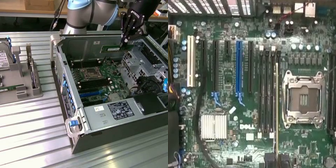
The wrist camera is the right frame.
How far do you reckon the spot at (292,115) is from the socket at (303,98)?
3.7 cm
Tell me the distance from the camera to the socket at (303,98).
35.7 cm
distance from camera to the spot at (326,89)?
35.8 cm
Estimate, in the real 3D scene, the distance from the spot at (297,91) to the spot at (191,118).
19.6 cm
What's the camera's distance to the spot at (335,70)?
35.6 cm
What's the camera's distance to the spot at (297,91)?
35.8 cm
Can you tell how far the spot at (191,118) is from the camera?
36.8 cm
